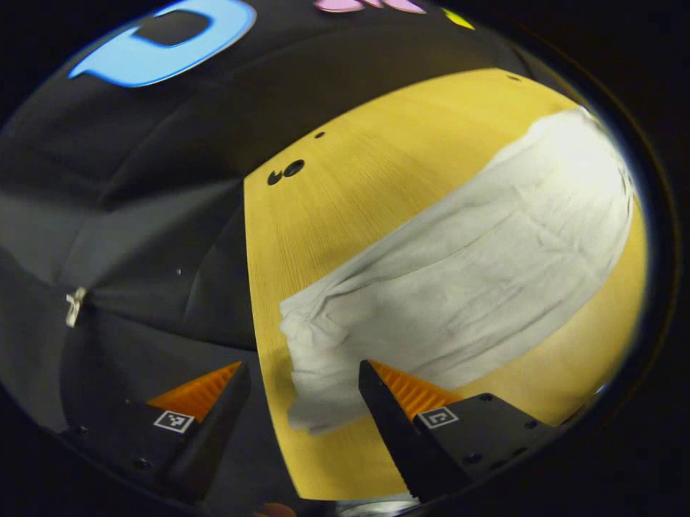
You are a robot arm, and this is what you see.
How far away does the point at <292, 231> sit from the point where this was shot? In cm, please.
34.2
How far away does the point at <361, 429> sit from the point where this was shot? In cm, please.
15.2
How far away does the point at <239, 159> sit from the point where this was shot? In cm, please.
49.7
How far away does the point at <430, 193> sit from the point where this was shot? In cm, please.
26.3
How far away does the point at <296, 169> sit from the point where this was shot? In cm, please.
45.6
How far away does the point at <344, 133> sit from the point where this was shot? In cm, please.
45.5
